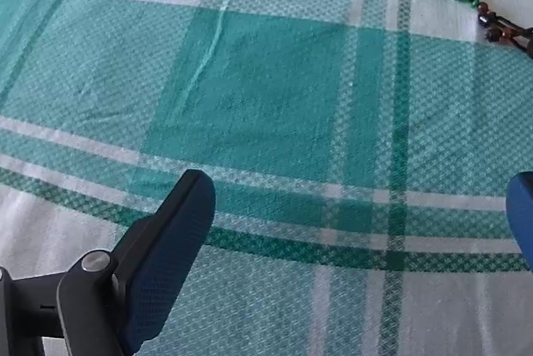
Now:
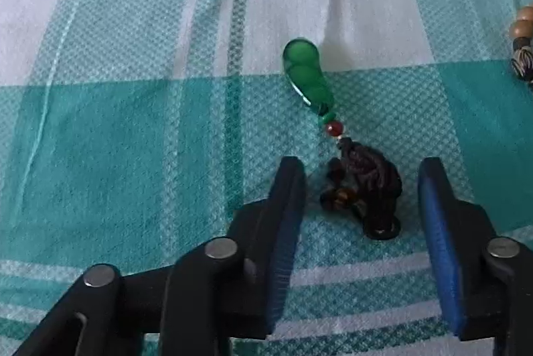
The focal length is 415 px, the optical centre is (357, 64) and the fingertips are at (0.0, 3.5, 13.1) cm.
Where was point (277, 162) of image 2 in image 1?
[438, 104]
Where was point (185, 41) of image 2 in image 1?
out of view
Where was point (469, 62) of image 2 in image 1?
out of view
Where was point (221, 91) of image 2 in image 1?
[393, 42]
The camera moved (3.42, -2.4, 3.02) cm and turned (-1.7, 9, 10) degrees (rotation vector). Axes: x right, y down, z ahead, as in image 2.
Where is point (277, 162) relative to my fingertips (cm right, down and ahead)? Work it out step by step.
Same point in image 1: (438, 104)
Lens distortion: small
Without the rotation = (438, 104) rotated by (1.7, -9, -10) degrees = (377, 82)
Shift in x = 377 − 277 = 100 px
Pixels from centre = 377 − 357 = 20 px
Depth = (focal length × move right − pixels from centre × move ahead) ÷ shift = (415 × 3.42 − 20 × 3.02) ÷ 100 = (1419.3 − 60.4) ÷ 100 = 1358.9 ÷ 100 = 13.6 cm
Right of the camera = (x − centre x) × depth ÷ focal length = (277 − 357) × 13.6 ÷ 415 = -2.6 cm
Down from the camera = (y − centre y) × depth ÷ focal length = (162 − 64) × 13.6 ÷ 415 = 3.2 cm
From the fingertips = (right, down, depth) − fingertips = (-2.6, 3.2, 13.6) − (0.0, 3.5, 13.1) = (-2.6, -0.3, 0.5) cm
Is that point where the fingertips would close? maybe
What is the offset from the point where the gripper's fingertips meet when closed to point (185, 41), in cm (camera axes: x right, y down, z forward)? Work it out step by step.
Same point in image 1: out of view, so can't triangulate
Estimated depth ≈ 15.3 cm
Right of the camera ≈ -6.8 cm
Down from the camera ≈ -0.9 cm
From the fingertips = (right, down, depth) − fingertips = (-6.8, -0.9, 15.3) − (0.0, 3.5, 13.1) = (-6.8, -4.4, 2.2) cm
Is that point where the fingertips would close? no
